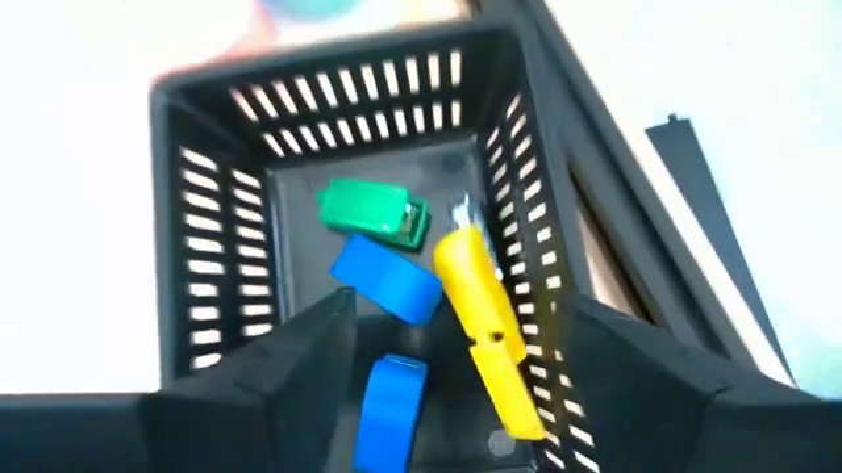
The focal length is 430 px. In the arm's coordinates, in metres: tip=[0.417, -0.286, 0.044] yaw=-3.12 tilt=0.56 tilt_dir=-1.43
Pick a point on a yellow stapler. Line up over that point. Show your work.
Yellow stapler: at (486, 327)
Going straight down, the gripper lands at: (459, 310)
Offset right in the image ~ 0.008 m
Offset up in the image ~ -0.005 m
Image right, in the arm's axes = (cos(yaw), sin(yaw)) = (cos(-3.12), sin(-3.12)) = (-1.000, -0.022)
Image up, in the arm's axes = (-sin(yaw), cos(yaw)) = (0.022, -1.000)
Move = offset right * image right + offset up * image up = 0.008 * (-1.000, -0.022) + (-0.005) * (0.022, -1.000) = (-0.008, 0.005) m
Goal = tip + move = (0.417, -0.286) + (-0.008, 0.005) = (0.409, -0.281) m
Length of the move = sqrt((-0.008)**2 + 0.005**2) = 0.009 m
Already lined up (within 0.02 m)? 0.009 < 0.02, so yes
